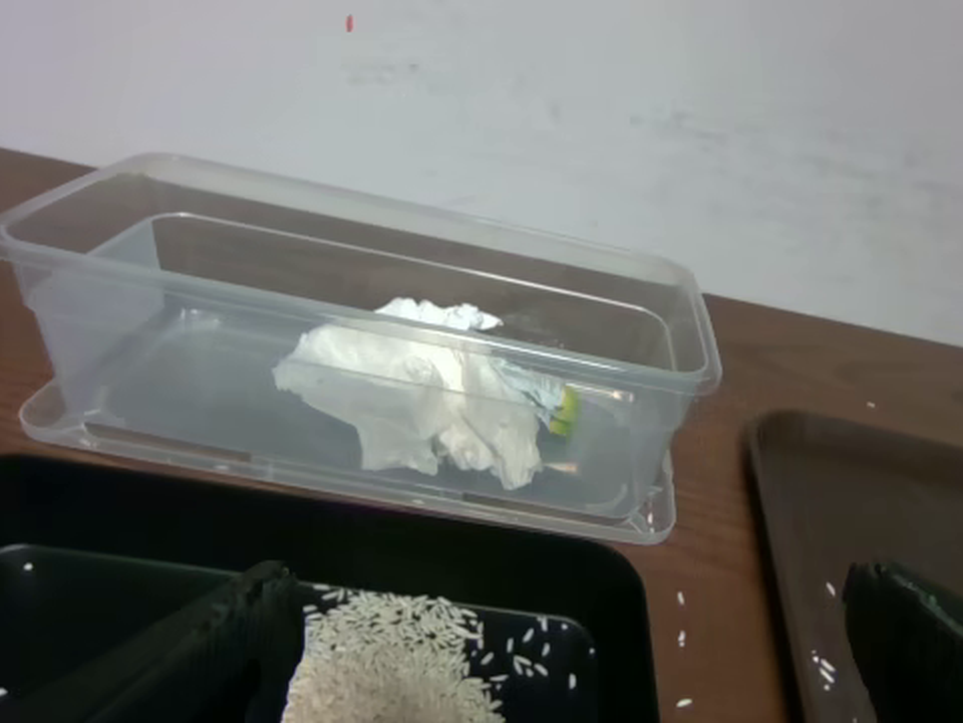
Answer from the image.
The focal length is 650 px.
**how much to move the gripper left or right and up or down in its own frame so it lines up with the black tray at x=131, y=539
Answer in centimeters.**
18.0 cm to the left / 10.9 cm down.

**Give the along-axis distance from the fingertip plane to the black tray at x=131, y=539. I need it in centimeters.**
13.5 cm.

